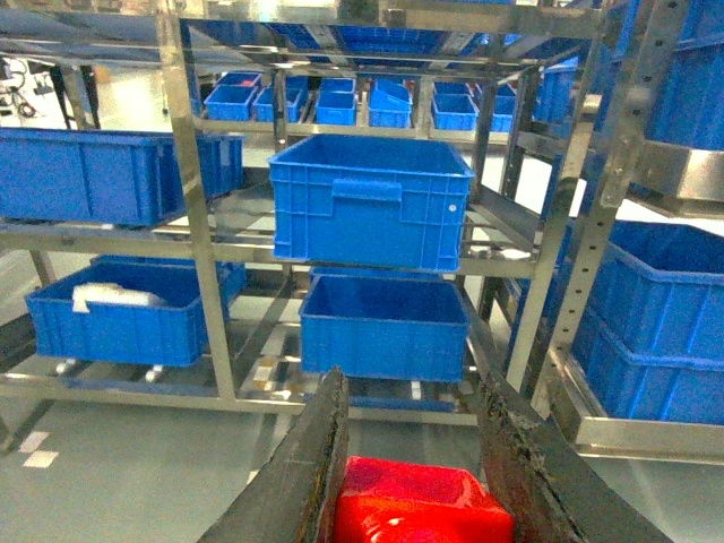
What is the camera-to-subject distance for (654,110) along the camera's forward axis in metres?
0.812

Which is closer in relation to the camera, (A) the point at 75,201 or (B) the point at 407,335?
(A) the point at 75,201

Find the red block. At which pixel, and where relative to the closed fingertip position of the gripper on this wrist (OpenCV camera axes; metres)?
[422,502], offset (0.000, 0.015, -0.024)

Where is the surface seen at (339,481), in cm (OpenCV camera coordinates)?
(-0.5, 3.9, 8.8)

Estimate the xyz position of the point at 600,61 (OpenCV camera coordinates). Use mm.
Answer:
(354, -337, 686)

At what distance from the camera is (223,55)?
40.34 inches

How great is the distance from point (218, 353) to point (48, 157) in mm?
506

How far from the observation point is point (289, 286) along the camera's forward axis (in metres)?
1.701

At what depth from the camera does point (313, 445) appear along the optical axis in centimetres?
7.3

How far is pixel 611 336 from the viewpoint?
3.103 ft

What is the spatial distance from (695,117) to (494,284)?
951mm

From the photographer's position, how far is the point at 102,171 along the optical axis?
0.876 m

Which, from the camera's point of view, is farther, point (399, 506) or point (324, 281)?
point (324, 281)

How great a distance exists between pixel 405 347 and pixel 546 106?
2.546 ft

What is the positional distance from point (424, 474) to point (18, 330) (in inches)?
61.25

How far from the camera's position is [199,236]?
2.706 ft

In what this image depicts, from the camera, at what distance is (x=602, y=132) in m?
0.847

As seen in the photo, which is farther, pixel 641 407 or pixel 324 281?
pixel 324 281
